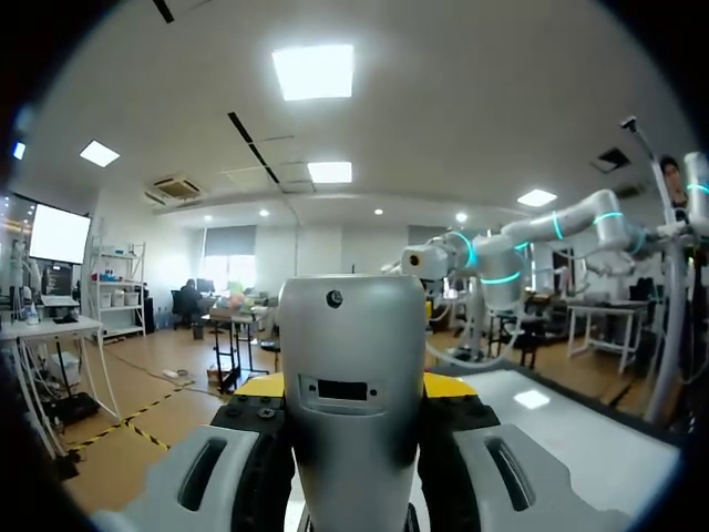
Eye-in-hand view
the surface at 532,123 to the surface at 386,239 dist ... 3.68 m.
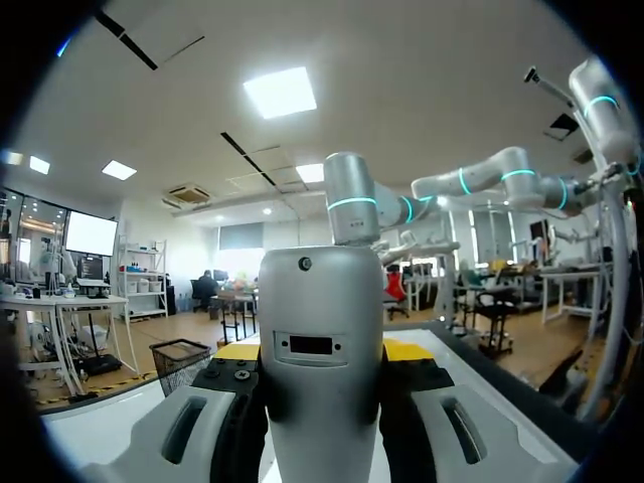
the surface at 228,177 to the surface at 347,371 dist ... 3.81 m.
